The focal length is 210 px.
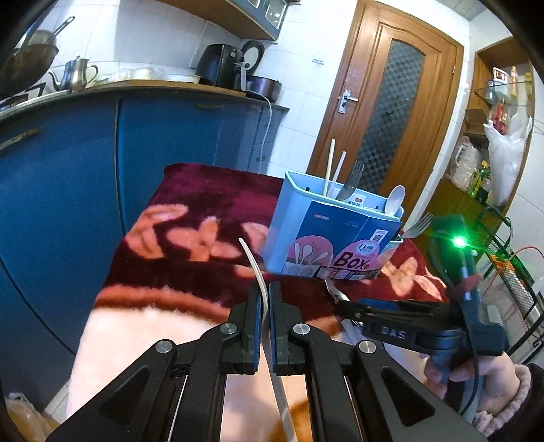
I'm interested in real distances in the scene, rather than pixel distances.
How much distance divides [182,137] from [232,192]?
0.36 meters

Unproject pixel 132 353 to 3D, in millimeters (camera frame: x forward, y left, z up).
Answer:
(127, 113, -101)

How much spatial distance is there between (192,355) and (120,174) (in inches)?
21.30

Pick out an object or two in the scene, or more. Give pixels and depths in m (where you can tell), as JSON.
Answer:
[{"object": "wooden door", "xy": [390, 112], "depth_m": 1.052}, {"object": "wire rack", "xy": [516, 278]}, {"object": "white plastic fork", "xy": [255, 268]}]

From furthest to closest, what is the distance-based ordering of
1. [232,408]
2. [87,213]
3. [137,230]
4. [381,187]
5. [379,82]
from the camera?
1. [381,187]
2. [379,82]
3. [87,213]
4. [137,230]
5. [232,408]

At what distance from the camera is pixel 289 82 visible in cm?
120.3

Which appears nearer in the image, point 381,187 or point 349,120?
point 349,120

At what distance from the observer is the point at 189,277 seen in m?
0.21

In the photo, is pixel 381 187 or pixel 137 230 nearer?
pixel 137 230

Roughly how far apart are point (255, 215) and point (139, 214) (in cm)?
43.2

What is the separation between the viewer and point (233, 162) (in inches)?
39.74

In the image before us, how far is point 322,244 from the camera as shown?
22.3cm

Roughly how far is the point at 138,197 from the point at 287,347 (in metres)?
0.62

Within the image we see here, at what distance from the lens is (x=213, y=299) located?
197 millimetres

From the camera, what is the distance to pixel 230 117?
2.577 ft

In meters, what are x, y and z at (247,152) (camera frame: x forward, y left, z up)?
(1.114, 0.113, 0.447)

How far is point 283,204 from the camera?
0.23 metres

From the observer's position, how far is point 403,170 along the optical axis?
3.940 ft
